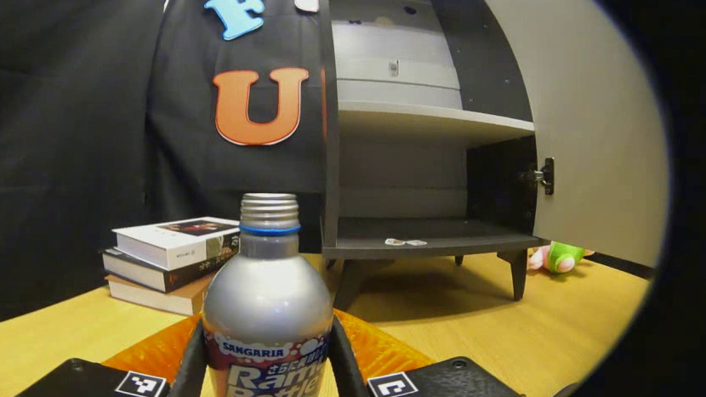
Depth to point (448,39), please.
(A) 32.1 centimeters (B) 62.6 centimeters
B
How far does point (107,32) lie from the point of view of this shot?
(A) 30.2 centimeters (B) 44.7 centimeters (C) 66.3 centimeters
B
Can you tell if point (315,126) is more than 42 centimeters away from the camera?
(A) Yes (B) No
A
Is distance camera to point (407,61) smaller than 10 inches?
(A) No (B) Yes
A
